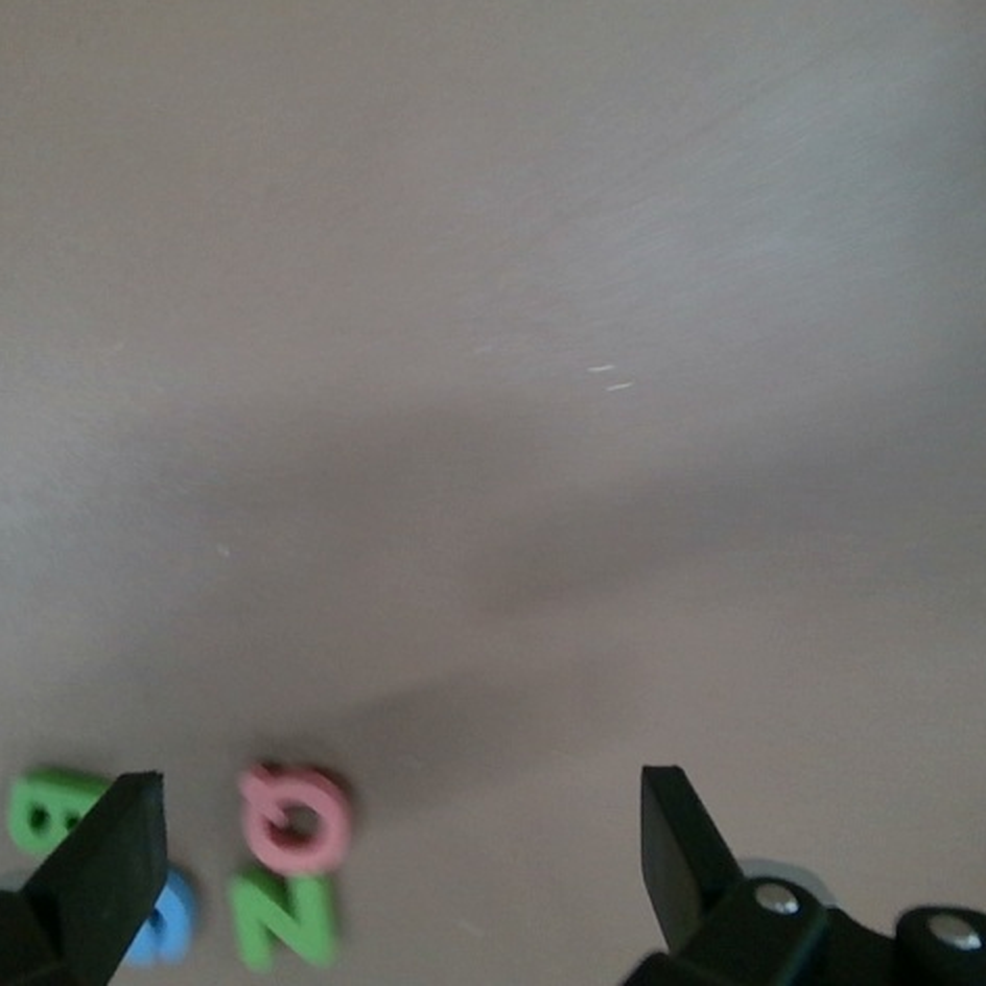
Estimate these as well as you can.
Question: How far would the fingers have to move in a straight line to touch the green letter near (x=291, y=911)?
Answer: Distance from the claw tips to the green letter near (x=291, y=911) is estimated at 13.0 centimeters.

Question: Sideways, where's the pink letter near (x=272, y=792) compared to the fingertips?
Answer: Seen from the wrist camera, the pink letter near (x=272, y=792) is offset from the fingertips by 4.7 centimeters to the left.

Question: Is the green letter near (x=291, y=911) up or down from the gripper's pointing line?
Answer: For pointing at the green letter near (x=291, y=911), the required vertical shift in gripper coordinates is down.

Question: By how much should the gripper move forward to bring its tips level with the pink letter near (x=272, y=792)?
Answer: Along the gripper's pointing direction, the pink letter near (x=272, y=792) lies ahead of the fingertips by 8.7 centimeters.

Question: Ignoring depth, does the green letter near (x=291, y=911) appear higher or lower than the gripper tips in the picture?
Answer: The green letter near (x=291, y=911) is lower in the picture.

